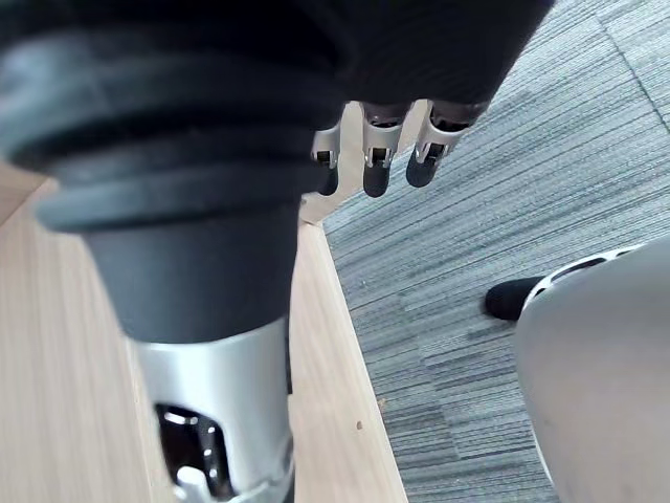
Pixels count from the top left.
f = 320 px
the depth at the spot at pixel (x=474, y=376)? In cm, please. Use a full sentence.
The range from the camera to the spot at pixel (x=474, y=376) is 55.1 cm.
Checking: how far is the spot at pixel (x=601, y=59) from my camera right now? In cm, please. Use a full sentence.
From the viewpoint of this photo, the spot at pixel (x=601, y=59) is 51.0 cm away.
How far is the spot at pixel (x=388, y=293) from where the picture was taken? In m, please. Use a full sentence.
Along the camera's viewing axis, the spot at pixel (x=388, y=293) is 0.641 m out.
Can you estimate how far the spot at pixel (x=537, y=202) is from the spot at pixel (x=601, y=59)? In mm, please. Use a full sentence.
The spot at pixel (x=537, y=202) lies at a distance from the spot at pixel (x=601, y=59) of about 255 mm.
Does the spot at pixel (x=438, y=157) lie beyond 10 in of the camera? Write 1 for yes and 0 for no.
0
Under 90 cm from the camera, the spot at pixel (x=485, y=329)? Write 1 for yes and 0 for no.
1
